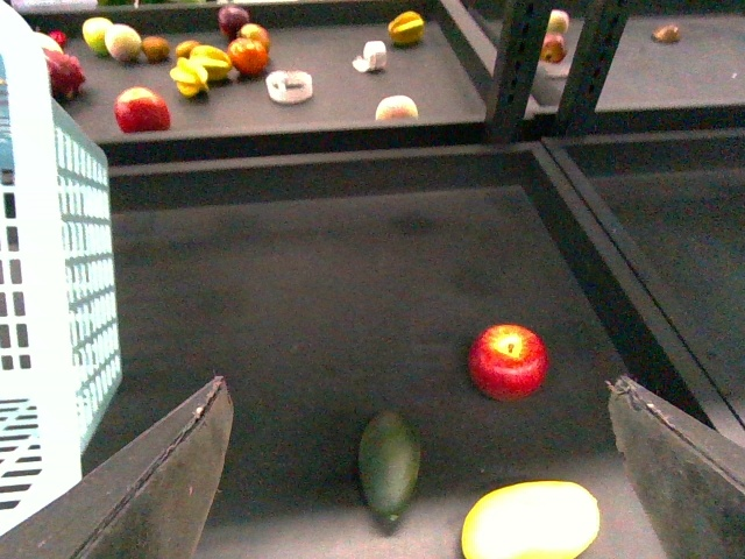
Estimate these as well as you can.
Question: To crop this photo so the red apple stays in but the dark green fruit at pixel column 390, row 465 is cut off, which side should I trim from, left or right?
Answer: left

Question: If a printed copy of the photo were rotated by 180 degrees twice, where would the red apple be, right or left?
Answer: right

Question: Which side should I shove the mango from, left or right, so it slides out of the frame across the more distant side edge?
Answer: right

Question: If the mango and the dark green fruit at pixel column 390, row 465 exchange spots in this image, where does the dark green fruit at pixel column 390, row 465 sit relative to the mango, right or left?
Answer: right

